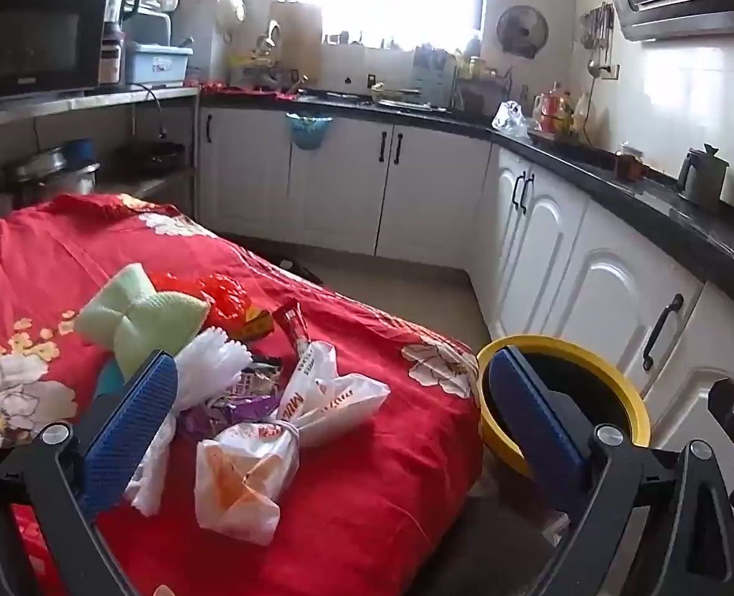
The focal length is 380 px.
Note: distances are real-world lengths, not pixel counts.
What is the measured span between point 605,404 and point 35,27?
4.251 feet

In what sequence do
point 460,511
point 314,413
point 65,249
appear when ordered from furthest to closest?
point 65,249 → point 460,511 → point 314,413

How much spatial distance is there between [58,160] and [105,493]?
122.1cm

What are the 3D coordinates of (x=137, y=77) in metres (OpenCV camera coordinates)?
(-0.792, -0.754, 0.994)

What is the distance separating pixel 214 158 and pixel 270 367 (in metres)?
1.499

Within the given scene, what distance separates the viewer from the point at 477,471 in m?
0.357

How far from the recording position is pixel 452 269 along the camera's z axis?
1.723 meters

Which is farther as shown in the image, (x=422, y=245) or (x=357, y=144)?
(x=422, y=245)

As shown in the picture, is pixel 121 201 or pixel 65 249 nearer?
pixel 65 249

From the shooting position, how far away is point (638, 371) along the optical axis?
49.4 centimetres

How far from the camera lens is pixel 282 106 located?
4.530 ft

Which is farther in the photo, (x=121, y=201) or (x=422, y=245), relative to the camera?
(x=422, y=245)

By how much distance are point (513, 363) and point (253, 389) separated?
23.5 centimetres

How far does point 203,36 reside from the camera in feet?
4.728

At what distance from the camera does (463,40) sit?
1.702m

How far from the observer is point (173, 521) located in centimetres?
18.8

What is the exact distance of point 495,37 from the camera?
5.353ft

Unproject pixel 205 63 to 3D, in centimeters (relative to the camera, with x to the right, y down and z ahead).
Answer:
(-78.8, -115.0, 151.6)

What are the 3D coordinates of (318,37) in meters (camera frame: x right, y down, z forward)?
(-0.230, -1.364, 1.673)

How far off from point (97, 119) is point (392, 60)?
1489 millimetres

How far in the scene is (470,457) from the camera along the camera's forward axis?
338mm

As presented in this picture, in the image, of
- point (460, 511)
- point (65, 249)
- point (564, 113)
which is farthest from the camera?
point (564, 113)

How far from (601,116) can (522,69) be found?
0.538 meters
